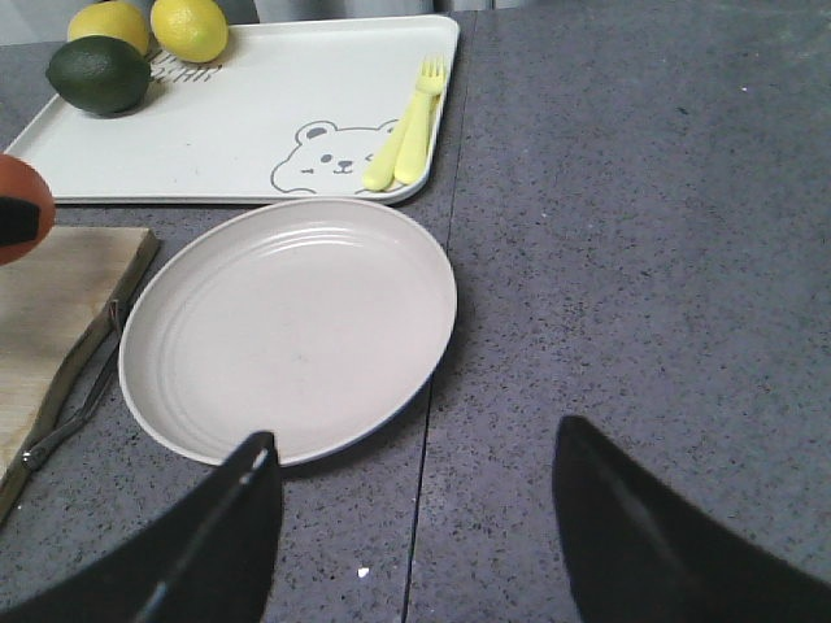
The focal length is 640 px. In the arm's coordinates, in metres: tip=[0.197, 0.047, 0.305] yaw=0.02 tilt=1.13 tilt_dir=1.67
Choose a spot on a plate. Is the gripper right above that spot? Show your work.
Plate: at (299, 323)
Going straight down, the gripper lands: below the image
Offset right in the image ≈ -0.109 m
Offset up in the image ≈ 0.206 m
Image right, in the arm's axes = (cos(yaw), sin(yaw)) = (cos(0.02), sin(0.02)) = (1.000, 0.020)
Image up, in the arm's axes = (-sin(yaw), cos(yaw)) = (-0.020, 1.000)
Move = offset right × image right + offset up × image up = -0.109 × (1.000, 0.020) + 0.206 × (-0.020, 1.000) = (-0.113, 0.204) m
New position = tip + move = (0.197, 0.047) + (-0.113, 0.204) = (0.084, 0.251) m
Length of the move = √((-0.113)² + 0.204²) = 0.233 m
Lined up (within 0.02 m)? 0.233 ≥ 0.02, so no
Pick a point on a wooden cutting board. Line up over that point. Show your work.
Wooden cutting board: at (59, 291)
Going straight down, the gripper lands: below the image
Offset right in the image ≈ -0.276 m
Offset up in the image ≈ 0.247 m
Image right, in the arm's axes = (cos(yaw), sin(yaw)) = (cos(0.02), sin(0.02)) = (1.000, 0.020)
Image up, in the arm's axes = (-sin(yaw), cos(yaw)) = (-0.020, 1.000)
Move = offset right × image right + offset up × image up = -0.276 × (1.000, 0.020) + 0.247 × (-0.020, 1.000) = (-0.281, 0.241) m
New position = tip + move = (0.197, 0.047) + (-0.281, 0.241) = (-0.084, 0.288) m
Length of the move = √((-0.281)² + 0.241²) = 0.370 m
Lined up to begin with (within 0.02 m)? 0.370 ≥ 0.02, so no
